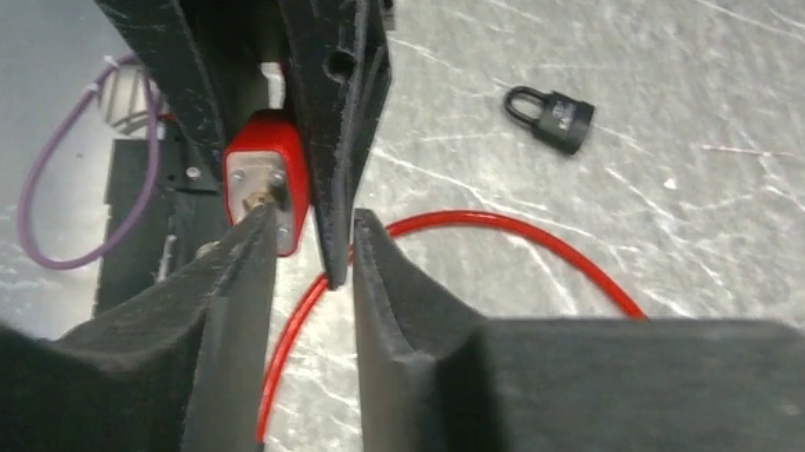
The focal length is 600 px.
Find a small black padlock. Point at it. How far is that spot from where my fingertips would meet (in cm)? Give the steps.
Where the fingertips would meet: at (311, 220), depth ≈ 14.9 cm
Small black padlock: at (562, 126), depth ≈ 60.7 cm
Forward = object depth − fingertip depth = 60.7 − 14.9 = 45.8 cm
Right of the fingertips ≈ 23.7 cm
Down from the fingertips ≈ -3.8 cm
Distance = √(forward² + right² + down²) = √(45.8² + 23.7² + (-3.8)²) = 51.7 cm
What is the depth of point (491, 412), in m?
0.033
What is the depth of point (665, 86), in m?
0.671
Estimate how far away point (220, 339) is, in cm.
8.3
